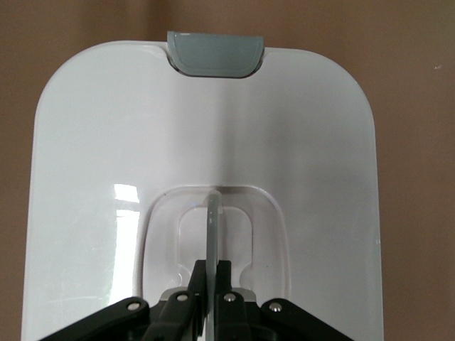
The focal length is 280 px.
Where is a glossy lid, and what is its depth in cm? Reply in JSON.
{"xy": [92, 177], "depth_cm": 19.0}
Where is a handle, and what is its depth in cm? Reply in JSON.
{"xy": [212, 221], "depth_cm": 16.9}
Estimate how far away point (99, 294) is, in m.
0.18
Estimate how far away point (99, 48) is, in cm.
19.3
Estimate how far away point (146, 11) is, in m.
0.34
